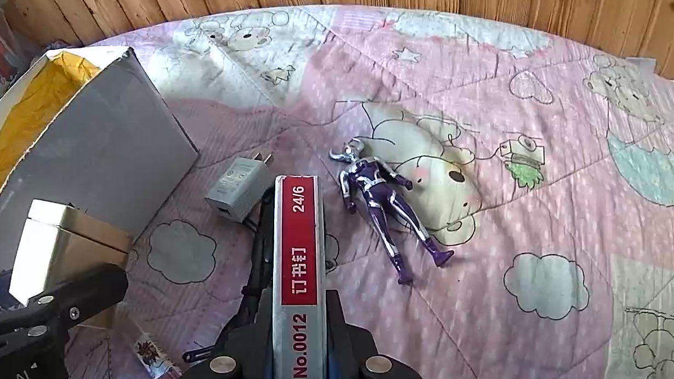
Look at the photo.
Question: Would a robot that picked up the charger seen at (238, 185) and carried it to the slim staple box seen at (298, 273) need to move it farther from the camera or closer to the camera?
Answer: Closer

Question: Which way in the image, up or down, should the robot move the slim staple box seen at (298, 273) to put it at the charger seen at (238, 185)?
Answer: Up

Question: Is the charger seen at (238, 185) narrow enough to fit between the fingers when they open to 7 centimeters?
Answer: Yep

